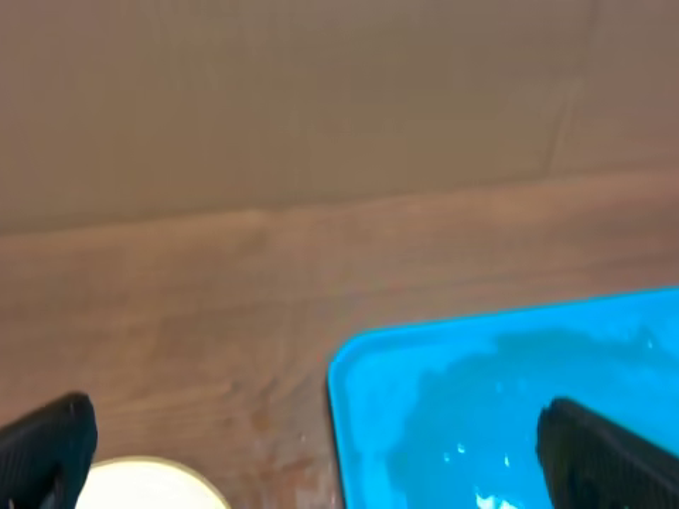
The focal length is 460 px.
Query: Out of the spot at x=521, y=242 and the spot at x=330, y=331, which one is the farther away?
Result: The spot at x=521, y=242
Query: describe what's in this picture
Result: A wrist camera view of a wooden surface with a shiny blue tray at lower right, part of a round white object at lower left, and dark gripper fingers at both bottom corners.
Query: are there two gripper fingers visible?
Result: yes, two
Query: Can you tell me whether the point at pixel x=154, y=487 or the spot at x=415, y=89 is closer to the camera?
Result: The point at pixel x=154, y=487
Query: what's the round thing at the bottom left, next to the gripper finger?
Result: white disc-like object with a tan rim, maybe a plate or lid
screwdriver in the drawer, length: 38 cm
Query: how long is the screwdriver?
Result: The screwdriver is 38 cm long.
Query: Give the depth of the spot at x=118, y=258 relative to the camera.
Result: 20.5 in
